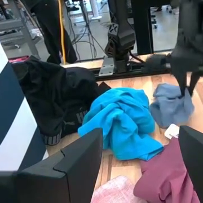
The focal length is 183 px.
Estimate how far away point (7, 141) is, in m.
0.252
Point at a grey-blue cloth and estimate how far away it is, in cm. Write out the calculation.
Pixel: (171, 107)
Endpoints: (153, 102), (192, 112)
Apparent size = √((192 - 153)² + (112 - 102)²) = 40 px
Real size ≈ 9.6 cm
Distance = focal length · real size / apparent size = 183 · 9.6 / 40 = 43.9 cm
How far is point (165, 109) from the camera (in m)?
0.424
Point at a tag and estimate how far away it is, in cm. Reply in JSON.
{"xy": [171, 131], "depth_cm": 41.1}
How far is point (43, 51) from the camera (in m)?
2.776
